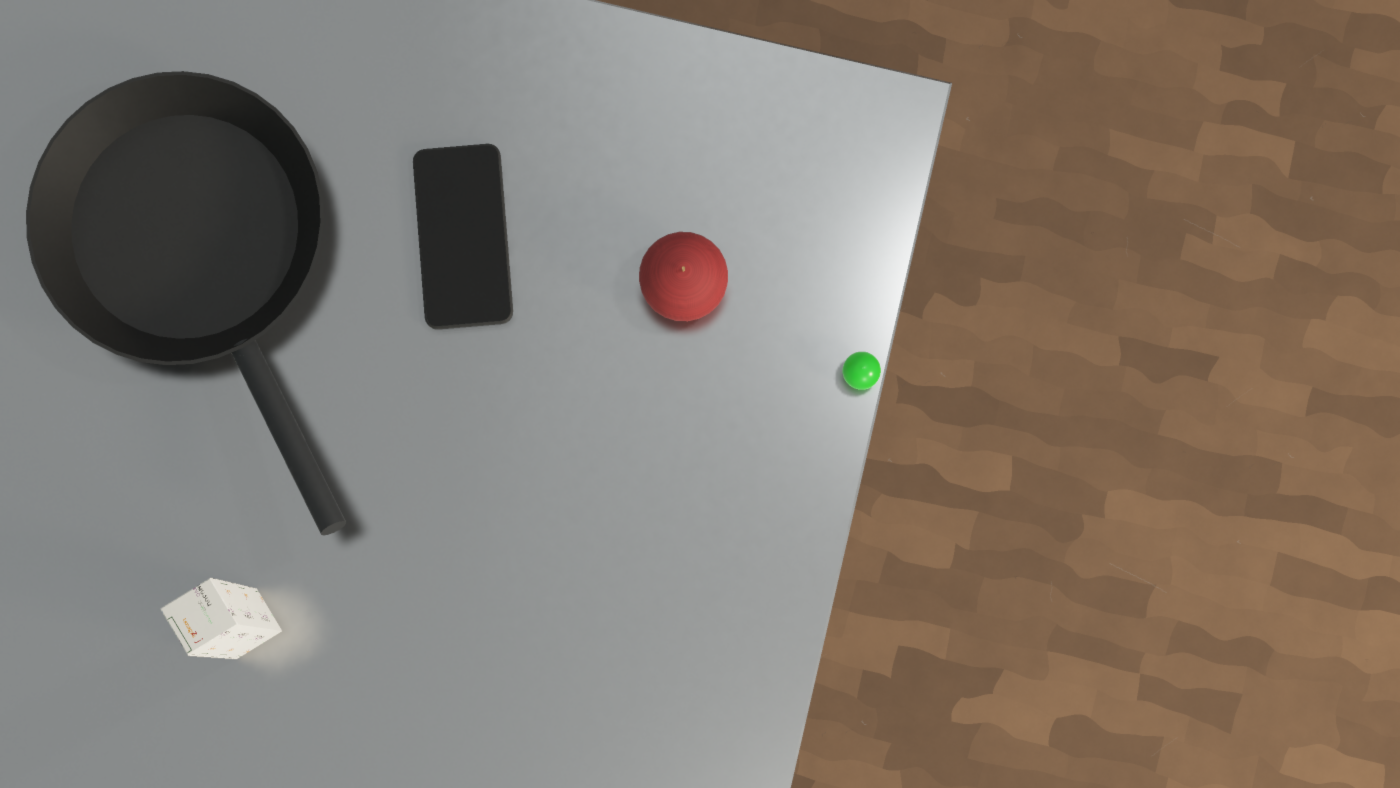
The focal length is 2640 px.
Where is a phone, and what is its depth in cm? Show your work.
Location: (462, 236)
Edge pixels: (455, 146), (469, 326)
Size in the image = sqrt((469 - 455)**2 + (326 - 146)**2) = 181 px
Real size ~ 15.0 cm
Depth = focal length * real size / size in the image = 2640 * 15.0 / 181 = 218.8 cm
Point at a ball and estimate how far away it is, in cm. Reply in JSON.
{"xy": [861, 370], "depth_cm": 212.2}
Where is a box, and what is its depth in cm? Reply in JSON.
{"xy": [220, 619], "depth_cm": 192.1}
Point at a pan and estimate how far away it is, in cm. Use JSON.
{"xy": [183, 235], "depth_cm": 216.0}
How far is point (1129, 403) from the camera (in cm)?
282.0
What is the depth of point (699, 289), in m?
2.098
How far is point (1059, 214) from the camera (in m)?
2.843
